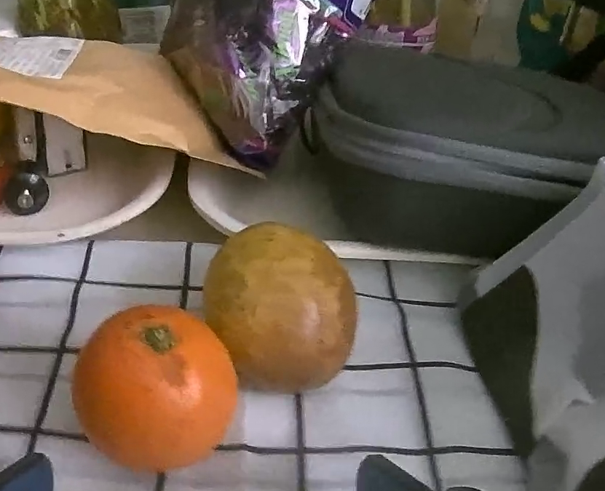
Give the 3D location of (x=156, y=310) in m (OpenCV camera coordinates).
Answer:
(-0.043, 0.019, 0.156)

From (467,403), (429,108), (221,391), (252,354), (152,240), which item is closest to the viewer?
(221,391)

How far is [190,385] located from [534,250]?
146 millimetres

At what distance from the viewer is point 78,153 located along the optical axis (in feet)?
0.959

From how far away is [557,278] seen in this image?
198 mm

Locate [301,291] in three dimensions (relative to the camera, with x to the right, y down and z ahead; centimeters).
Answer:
(0.0, 1.5, 17.5)

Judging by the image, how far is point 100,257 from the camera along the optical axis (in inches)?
9.41

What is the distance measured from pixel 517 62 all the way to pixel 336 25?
179mm

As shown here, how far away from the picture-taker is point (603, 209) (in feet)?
0.601

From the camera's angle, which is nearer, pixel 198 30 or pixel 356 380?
pixel 356 380

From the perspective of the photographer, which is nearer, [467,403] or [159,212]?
[467,403]

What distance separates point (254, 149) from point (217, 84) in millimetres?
39

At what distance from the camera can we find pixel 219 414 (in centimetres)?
15.0

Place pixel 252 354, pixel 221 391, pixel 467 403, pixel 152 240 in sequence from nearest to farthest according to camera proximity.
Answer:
pixel 221 391 < pixel 252 354 < pixel 467 403 < pixel 152 240

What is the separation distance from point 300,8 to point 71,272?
17.3 cm

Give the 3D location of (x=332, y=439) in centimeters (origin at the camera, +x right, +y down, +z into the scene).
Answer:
(1.1, 6.6, 17.9)

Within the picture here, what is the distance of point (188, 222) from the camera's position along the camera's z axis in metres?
0.265

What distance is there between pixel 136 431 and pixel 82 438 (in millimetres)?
40

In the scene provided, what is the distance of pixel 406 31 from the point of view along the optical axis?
0.363 meters

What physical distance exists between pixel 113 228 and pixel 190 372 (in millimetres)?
135

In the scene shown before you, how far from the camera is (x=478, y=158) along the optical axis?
0.684 ft

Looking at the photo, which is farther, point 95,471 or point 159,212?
point 159,212

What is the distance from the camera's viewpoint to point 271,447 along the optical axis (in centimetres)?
17.3
